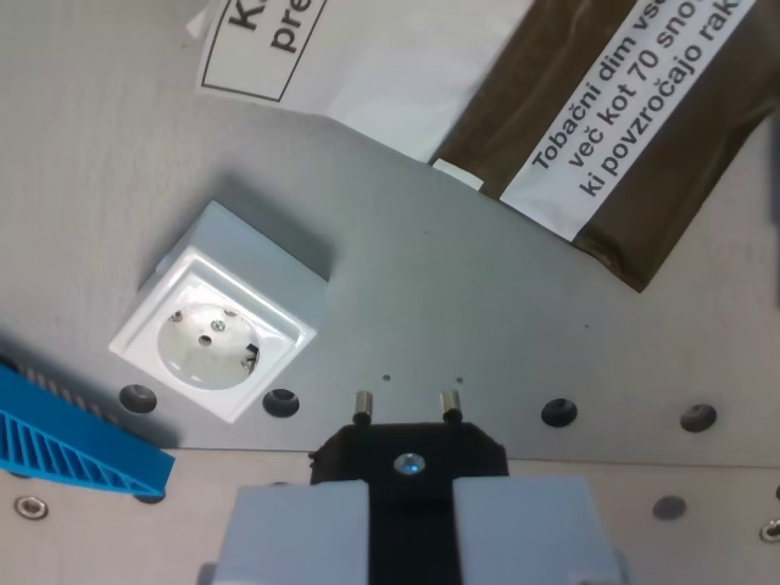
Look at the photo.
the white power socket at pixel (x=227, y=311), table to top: 0.05 m.
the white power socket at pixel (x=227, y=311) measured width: 0.06 m.
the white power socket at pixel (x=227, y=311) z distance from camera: 0.31 m.
